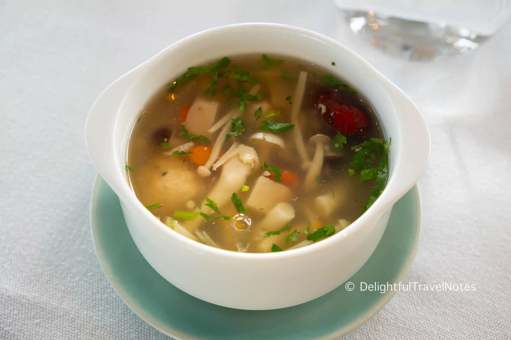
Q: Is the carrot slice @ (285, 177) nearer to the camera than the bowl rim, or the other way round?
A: the bowl rim
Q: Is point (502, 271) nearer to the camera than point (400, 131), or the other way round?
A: point (400, 131)
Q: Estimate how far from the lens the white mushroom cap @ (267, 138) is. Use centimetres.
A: about 32.3 centimetres
